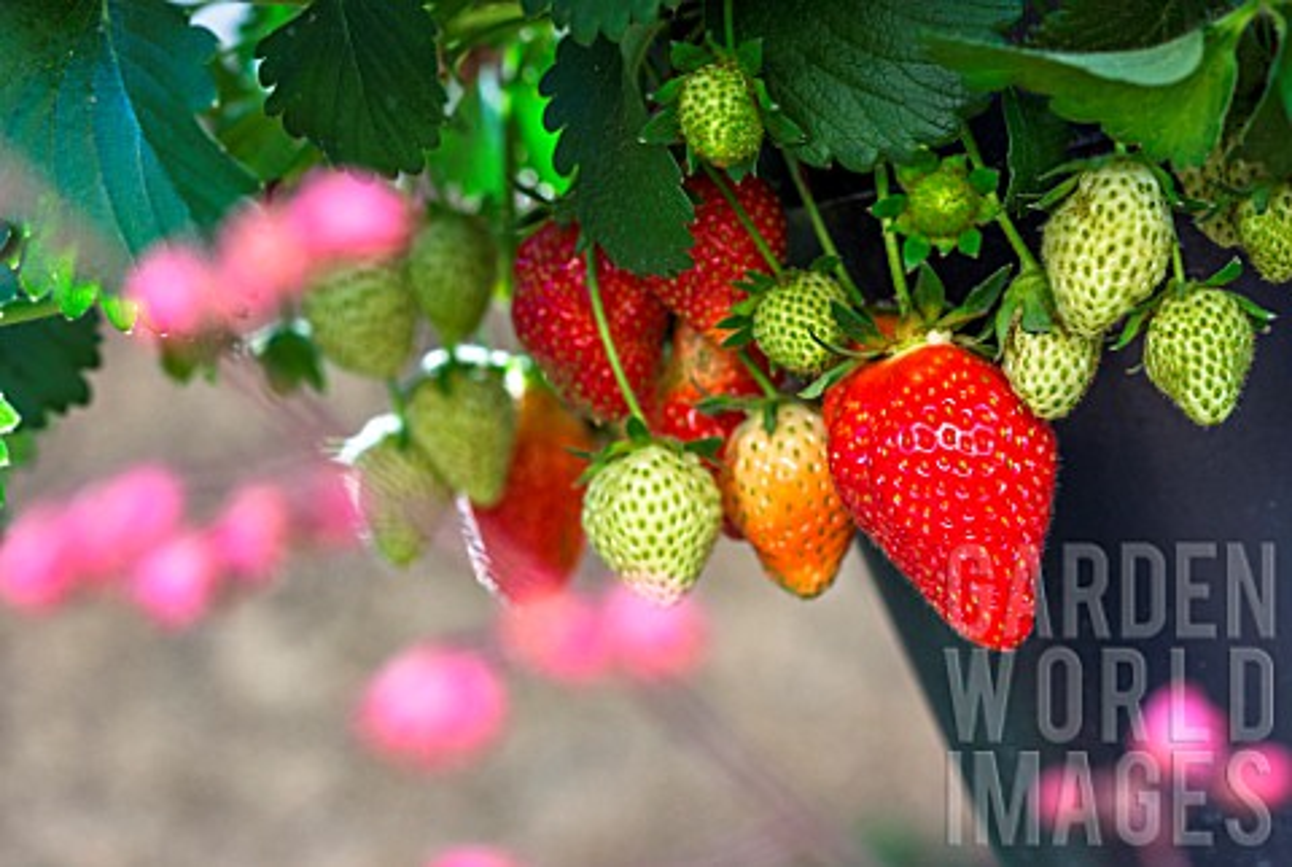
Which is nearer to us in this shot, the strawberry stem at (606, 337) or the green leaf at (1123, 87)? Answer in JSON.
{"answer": "green leaf"}

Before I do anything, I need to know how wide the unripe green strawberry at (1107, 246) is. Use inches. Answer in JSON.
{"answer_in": 0.8}

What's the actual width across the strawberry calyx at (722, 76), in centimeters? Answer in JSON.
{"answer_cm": 2.4}

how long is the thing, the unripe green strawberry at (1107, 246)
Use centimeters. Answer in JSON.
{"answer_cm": 2.8}

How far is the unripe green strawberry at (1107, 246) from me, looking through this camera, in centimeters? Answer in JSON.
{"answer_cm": 48.0}

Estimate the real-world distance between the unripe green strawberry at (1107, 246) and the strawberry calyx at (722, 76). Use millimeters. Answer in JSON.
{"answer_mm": 73}

